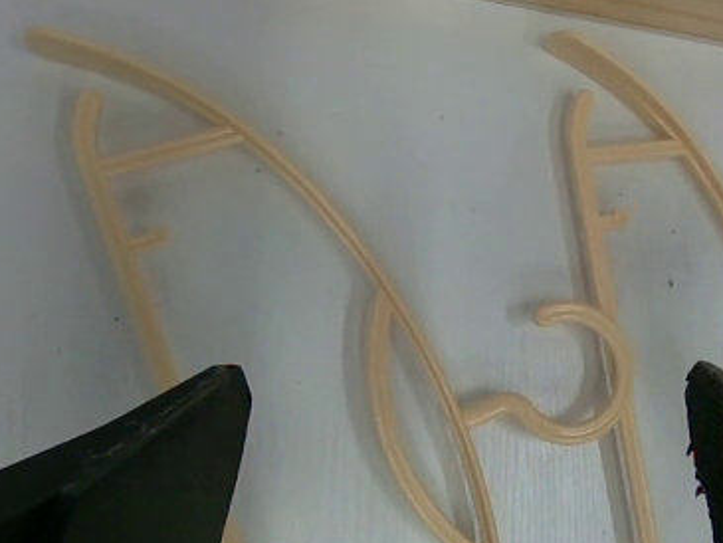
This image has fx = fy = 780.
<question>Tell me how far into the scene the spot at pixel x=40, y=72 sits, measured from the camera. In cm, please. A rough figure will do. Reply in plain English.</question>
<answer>Somewhere near 34 centimetres.</answer>
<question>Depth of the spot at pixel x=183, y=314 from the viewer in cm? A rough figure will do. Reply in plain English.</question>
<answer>34 centimetres.</answer>
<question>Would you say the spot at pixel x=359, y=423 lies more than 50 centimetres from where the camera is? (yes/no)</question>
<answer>no</answer>
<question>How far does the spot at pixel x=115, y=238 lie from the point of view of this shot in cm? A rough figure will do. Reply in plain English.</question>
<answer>Somewhere near 33 centimetres.</answer>
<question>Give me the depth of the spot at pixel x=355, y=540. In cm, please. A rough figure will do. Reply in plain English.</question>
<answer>Its depth is about 34 centimetres.</answer>
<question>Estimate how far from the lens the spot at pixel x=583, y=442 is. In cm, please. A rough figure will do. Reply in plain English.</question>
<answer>Somewhere near 35 centimetres.</answer>
